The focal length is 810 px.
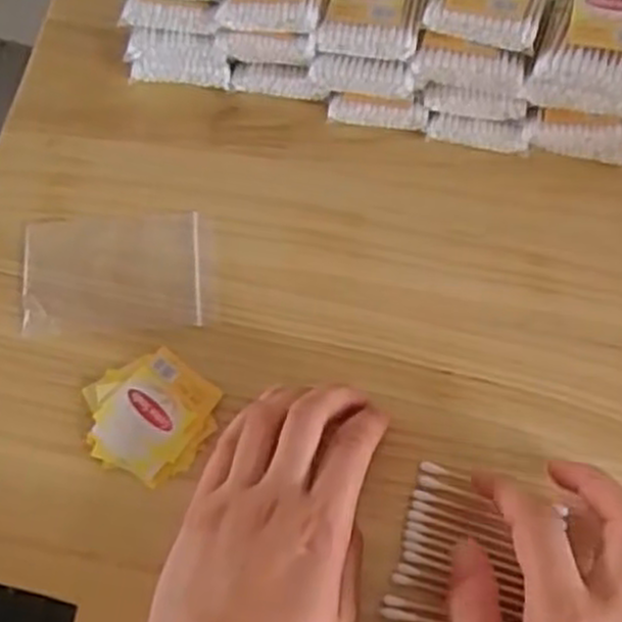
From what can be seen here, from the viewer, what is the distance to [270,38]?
0.435 m

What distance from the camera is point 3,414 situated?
40.4 centimetres

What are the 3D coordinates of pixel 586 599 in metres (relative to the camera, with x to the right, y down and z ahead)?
(0.107, 0.112, 0.323)

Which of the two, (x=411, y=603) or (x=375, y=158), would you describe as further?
(x=375, y=158)

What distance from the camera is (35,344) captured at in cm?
41.9

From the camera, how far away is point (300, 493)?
351 millimetres

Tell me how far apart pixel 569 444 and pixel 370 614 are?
0.128 meters

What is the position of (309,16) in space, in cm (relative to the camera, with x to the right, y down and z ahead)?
(-0.1, -15.6, 42.2)

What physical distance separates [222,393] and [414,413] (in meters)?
0.097

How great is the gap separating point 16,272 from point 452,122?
0.839 feet

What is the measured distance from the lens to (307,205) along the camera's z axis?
451mm

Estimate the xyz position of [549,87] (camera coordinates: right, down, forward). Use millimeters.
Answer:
(124, -116, 417)

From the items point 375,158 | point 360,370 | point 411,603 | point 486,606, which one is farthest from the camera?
point 375,158

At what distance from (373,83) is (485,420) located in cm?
18.7

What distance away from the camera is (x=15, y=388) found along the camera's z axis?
1.345 feet

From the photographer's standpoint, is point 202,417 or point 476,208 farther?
point 476,208

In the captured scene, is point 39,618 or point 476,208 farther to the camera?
point 476,208

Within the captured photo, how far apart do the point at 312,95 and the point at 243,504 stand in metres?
0.244

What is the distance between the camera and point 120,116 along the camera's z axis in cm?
46.6

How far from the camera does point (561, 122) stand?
444 millimetres

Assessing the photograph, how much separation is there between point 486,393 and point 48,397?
0.223 m

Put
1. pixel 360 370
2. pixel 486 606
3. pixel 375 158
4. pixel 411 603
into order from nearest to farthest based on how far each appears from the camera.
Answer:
1. pixel 486 606
2. pixel 411 603
3. pixel 360 370
4. pixel 375 158

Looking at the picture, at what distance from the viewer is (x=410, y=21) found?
0.421 metres
